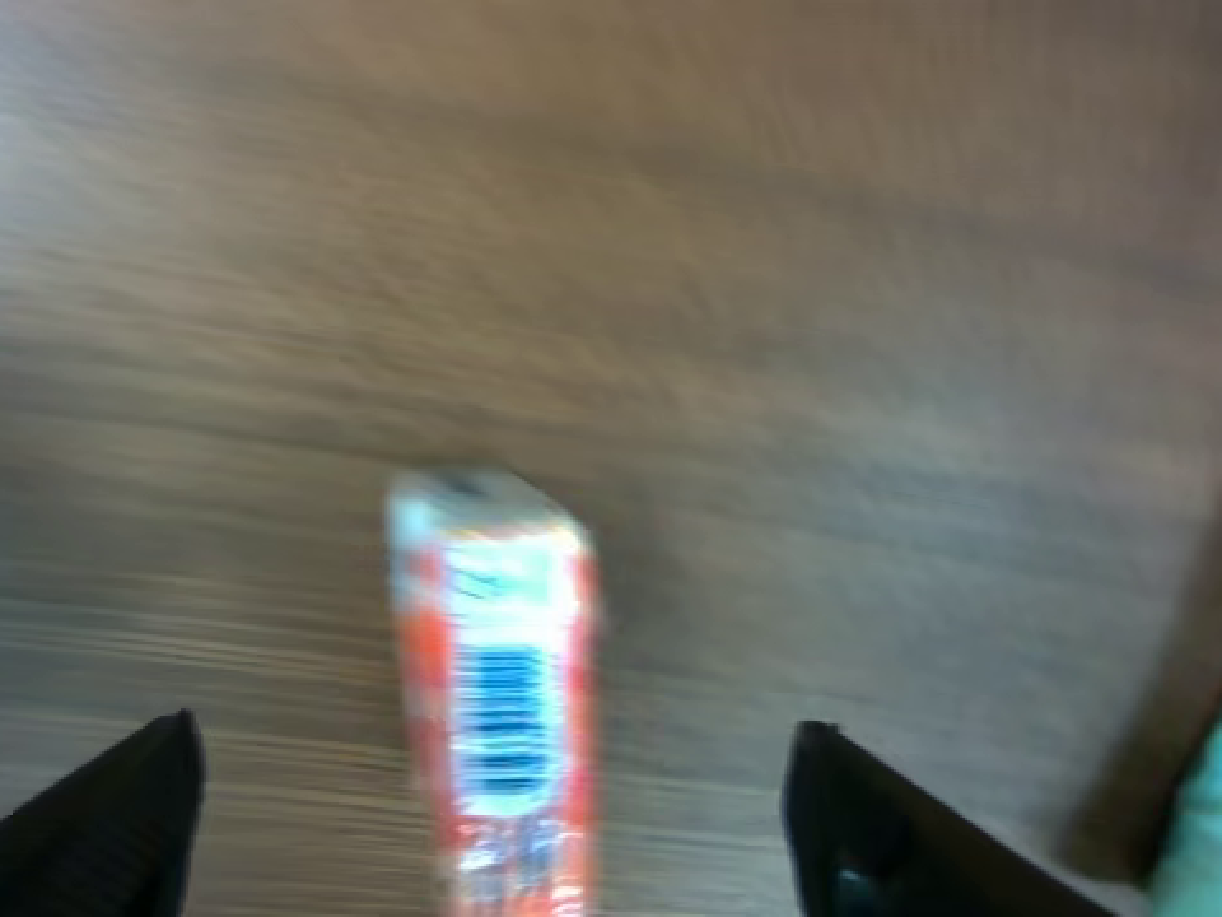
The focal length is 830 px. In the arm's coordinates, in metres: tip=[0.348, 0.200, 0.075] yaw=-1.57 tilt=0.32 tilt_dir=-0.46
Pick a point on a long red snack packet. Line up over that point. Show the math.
Long red snack packet: pixel (492, 564)
Spot straight below the gripper: (464, 659)
Gap right in the picture: about 0.004 m
Gap up in the picture: about 0.015 m
Picture right, in the arm's axes = (cos(yaw), sin(yaw)) = (cos(-1.57), sin(-1.57)) = (0.001, -1.000)
Picture up, in the arm's axes = (-sin(yaw), cos(yaw)) = (1.000, 0.001)
Move = gap right * picture right + gap up * picture up = 0.004 * (0.001, -1.000) + 0.015 * (1.000, 0.001) = (0.015, -0.004) m
Target = tip + move = (0.348, 0.200) + (0.015, -0.004) = (0.363, 0.196) m
Length of the move = sqrt(0.015^2 + (-0.004)^2) = 0.016 m
Lined up to begin with (within 0.02 m)? 0.016 < 0.02, so yes
